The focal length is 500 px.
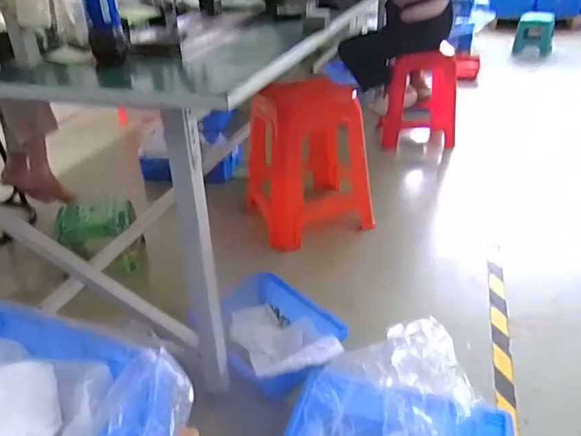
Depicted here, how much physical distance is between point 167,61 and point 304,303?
74.7 cm

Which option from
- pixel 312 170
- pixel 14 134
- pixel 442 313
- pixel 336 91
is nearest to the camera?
pixel 442 313

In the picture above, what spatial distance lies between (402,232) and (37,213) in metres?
1.68

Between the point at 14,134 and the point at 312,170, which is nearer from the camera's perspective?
the point at 14,134

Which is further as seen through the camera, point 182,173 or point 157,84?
point 157,84

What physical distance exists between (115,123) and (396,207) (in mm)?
1420

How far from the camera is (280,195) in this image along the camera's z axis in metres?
1.68

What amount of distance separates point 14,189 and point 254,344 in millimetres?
1241

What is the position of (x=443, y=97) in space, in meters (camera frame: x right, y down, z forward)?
(0.794, -0.627, 2.594)

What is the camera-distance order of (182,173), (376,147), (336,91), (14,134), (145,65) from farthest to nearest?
(376,147), (336,91), (14,134), (145,65), (182,173)

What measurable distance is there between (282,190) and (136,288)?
26.10 inches

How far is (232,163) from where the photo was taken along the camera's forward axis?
2210 mm

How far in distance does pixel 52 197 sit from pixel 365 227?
1195mm

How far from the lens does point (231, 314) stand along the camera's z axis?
4.299 ft

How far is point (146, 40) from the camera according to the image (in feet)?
3.41

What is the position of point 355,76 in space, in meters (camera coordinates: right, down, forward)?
(0.338, -0.734, 2.586)

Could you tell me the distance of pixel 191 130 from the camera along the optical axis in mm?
843

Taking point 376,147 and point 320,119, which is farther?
point 376,147

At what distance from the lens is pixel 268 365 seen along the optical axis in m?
1.13

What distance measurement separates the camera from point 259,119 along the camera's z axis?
1.78 metres

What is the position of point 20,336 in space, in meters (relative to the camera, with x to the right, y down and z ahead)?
(-0.481, 0.212, 0.892)

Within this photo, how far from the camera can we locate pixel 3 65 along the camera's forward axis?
0.90 m

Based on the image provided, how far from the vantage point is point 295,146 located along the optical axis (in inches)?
61.96
